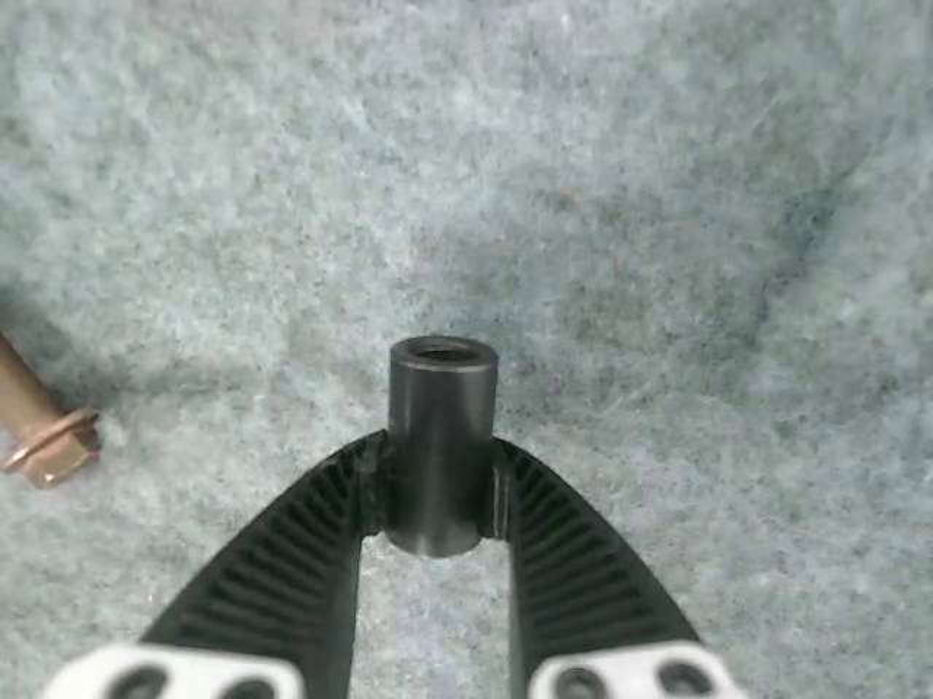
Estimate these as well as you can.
the short black metal sleeve at pixel (440, 401) real width (inches)	0.7
the short black metal sleeve at pixel (440, 401) depth estimate (inches)	4.3
physical length of the short black metal sleeve at pixel (440, 401) (inches)	1.5
